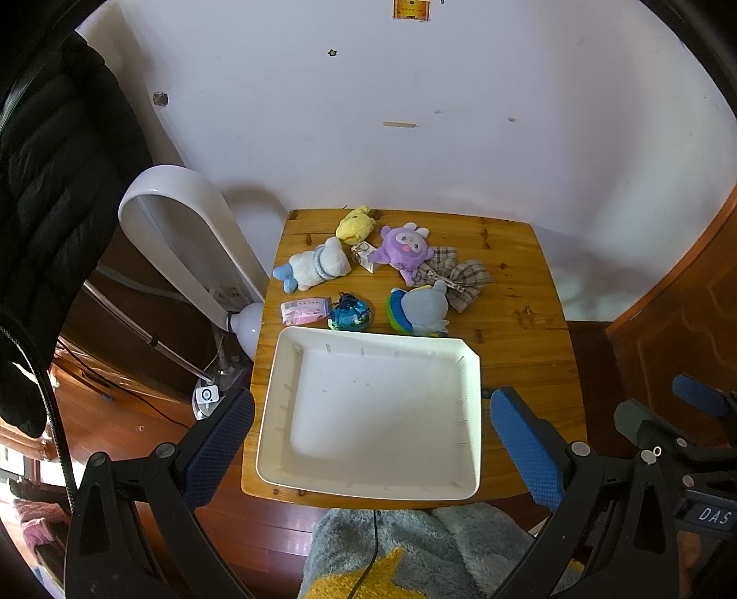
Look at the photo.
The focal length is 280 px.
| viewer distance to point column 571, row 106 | 0.217 m |
